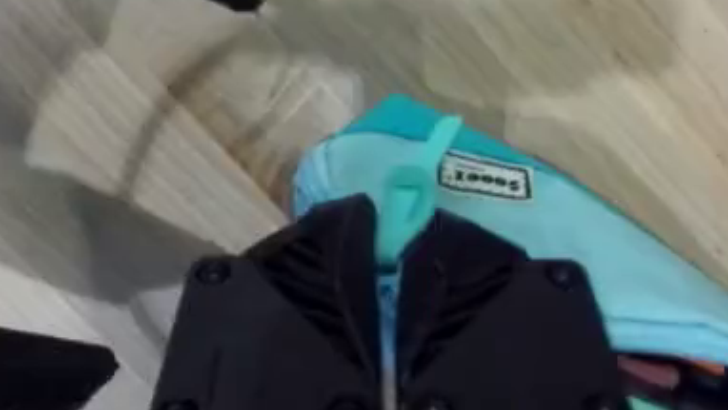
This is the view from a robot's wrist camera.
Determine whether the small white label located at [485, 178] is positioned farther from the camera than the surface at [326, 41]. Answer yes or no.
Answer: no
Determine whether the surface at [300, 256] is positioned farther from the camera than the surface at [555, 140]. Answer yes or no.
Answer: no
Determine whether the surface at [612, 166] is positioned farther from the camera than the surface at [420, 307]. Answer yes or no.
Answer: yes
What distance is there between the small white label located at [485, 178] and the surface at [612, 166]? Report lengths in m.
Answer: about 0.092 metres
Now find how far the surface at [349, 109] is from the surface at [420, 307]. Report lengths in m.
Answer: about 0.128 metres
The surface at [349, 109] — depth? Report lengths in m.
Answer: about 0.275 metres
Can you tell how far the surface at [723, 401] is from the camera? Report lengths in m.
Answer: about 0.255 metres
